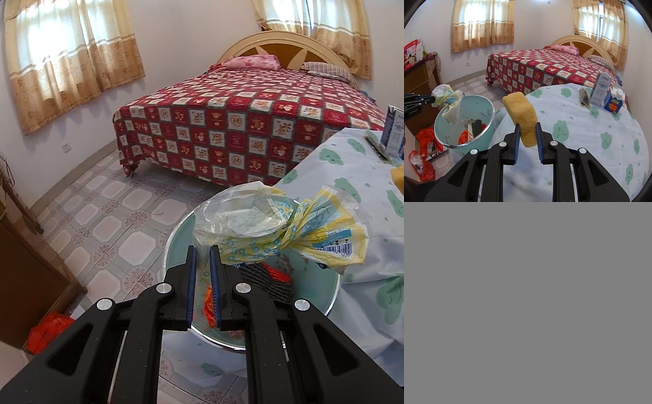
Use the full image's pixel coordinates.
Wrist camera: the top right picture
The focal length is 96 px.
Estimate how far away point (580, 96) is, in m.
0.335
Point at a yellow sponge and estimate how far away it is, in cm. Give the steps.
Location: (521, 111)
Endpoints: (513, 123), (535, 113)
Apparent size = √((535 − 513)² + (123 − 113)²) = 24 px
Actual size ≈ 3.2 cm
Depth = focal length × actual size / apparent size = 96 × 3.2 / 24 = 12.8 cm
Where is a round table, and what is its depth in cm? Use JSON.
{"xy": [582, 129], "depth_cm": 22.0}
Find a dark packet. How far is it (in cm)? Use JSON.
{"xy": [584, 96], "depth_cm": 31.8}
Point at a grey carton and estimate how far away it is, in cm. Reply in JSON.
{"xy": [601, 90], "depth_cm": 27.7}
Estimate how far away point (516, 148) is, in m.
0.076
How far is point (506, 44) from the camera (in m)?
2.077
